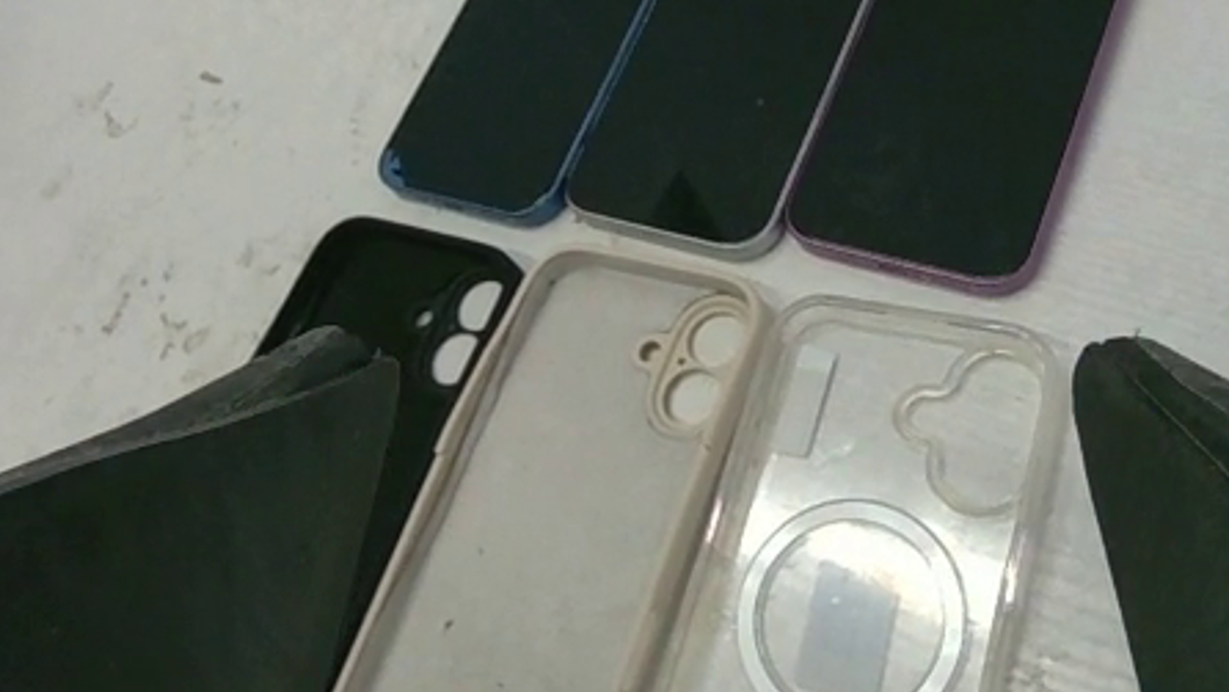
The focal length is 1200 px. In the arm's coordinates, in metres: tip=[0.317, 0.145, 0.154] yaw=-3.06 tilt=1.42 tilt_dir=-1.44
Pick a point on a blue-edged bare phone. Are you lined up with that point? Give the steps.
Blue-edged bare phone: pixel (544, 28)
Where the gripper would land, going straight down: (936, 618)
Error right in the image ≈ -0.113 m
Error up in the image ≈ 0.194 m
Image right, in the arm's axes = (cos(yaw), sin(yaw)) = (cos(-3.06), sin(-3.06)) = (-0.997, -0.082)
Image up, in the arm's axes = (-sin(yaw), cos(yaw)) = (0.082, -0.997)
Move = error right × image right + error up × image up = -0.113 × (-0.997, -0.082) + 0.194 × (0.082, -0.997) = (0.129, -0.184) m
Target = tip + move = (0.317, 0.145) + (0.129, -0.184) = (0.446, -0.039) m
Distance to move = √(0.129² + (-0.184)²) = 0.225 m
Lined up (within 0.02 m)? 0.225 ≥ 0.02, so no
